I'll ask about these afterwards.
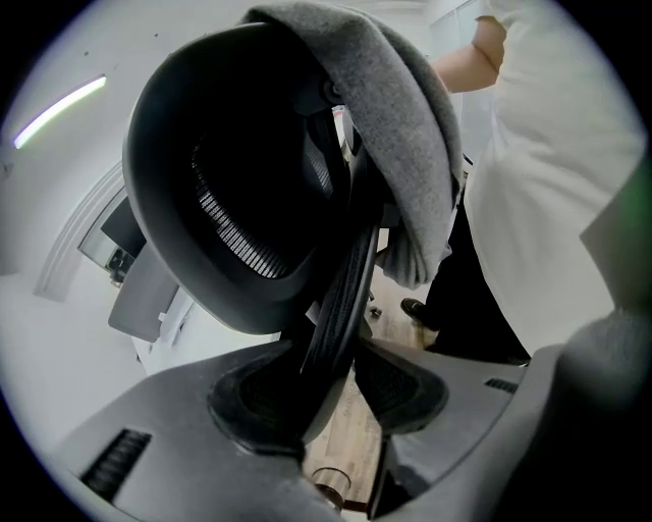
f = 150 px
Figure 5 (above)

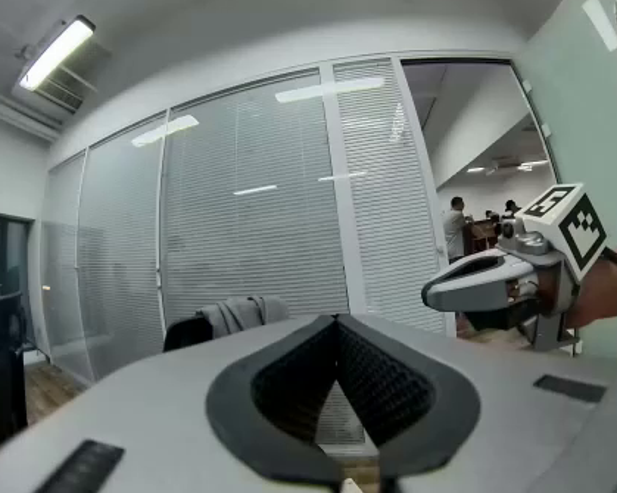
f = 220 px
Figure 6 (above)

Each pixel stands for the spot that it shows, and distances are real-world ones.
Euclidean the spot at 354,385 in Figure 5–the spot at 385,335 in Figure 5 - 423 millimetres
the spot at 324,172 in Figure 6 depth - 1219 millimetres
